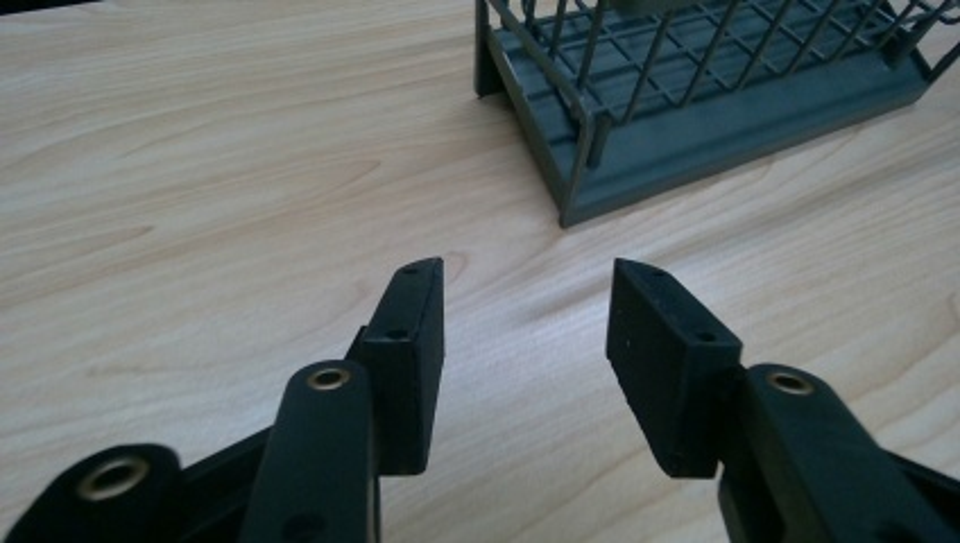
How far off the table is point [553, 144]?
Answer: Measured up from the table, point [553, 144] is at 0.024 metres.
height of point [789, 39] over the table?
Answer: Point [789, 39] is 0.029 metres above the table.
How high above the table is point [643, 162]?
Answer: Point [643, 162] is 0.017 metres above the table.
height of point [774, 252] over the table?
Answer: Relative to the table, the height of point [774, 252] is 0.000 metres.
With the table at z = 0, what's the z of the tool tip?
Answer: The fingertips are 0.071 metres off the table.
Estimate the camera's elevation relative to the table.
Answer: The camera is 0.170 metres above the table.
